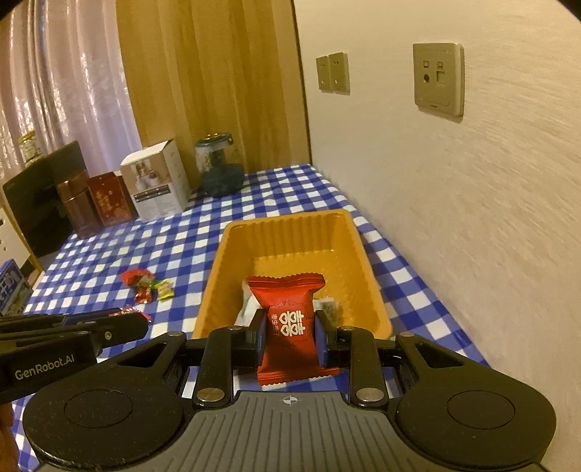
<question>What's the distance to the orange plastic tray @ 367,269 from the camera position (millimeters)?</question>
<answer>332 millimeters</answer>
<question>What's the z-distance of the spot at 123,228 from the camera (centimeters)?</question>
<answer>67.9 centimeters</answer>
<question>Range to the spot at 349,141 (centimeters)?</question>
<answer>54.0 centimeters</answer>
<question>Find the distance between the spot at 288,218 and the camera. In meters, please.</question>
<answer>0.461 meters</answer>
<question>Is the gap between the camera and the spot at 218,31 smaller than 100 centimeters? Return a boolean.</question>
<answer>true</answer>
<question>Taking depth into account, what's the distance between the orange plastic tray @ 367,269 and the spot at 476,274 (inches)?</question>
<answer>5.5 inches</answer>
